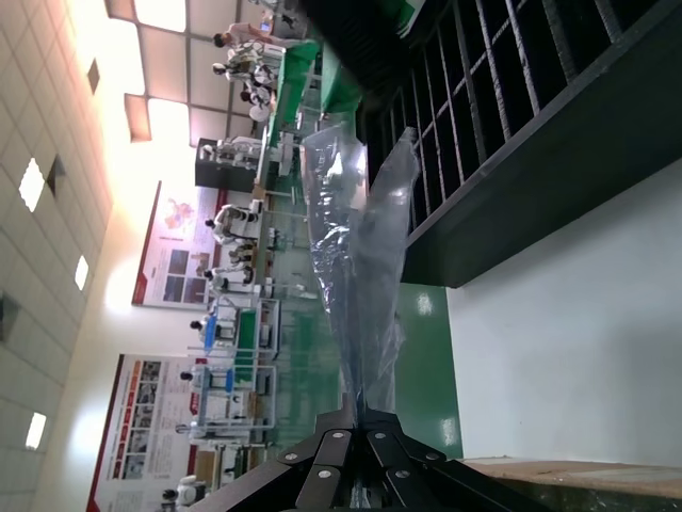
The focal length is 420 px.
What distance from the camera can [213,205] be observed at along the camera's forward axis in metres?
8.15

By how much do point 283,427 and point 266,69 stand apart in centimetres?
483.1

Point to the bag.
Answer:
[357,267]

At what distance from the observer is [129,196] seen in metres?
7.87

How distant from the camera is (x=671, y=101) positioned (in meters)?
0.30

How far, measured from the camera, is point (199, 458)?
228.02 inches

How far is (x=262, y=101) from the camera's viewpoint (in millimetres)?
5922

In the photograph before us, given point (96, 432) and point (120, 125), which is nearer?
point (96, 432)

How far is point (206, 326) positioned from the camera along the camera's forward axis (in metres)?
6.32

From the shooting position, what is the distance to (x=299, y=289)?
5720 millimetres

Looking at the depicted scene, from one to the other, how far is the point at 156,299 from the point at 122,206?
1.93m

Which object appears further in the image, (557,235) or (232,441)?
(232,441)

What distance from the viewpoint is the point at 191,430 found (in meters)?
6.21

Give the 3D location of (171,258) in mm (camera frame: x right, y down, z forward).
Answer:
(-3060, 84, 7647)

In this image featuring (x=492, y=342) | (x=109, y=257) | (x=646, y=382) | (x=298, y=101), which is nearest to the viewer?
(x=646, y=382)

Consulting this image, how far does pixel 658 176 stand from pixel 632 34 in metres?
0.18

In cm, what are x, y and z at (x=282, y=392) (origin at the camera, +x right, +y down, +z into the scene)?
(-79.1, 197.7, 599.5)

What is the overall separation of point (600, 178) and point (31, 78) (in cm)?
610.7
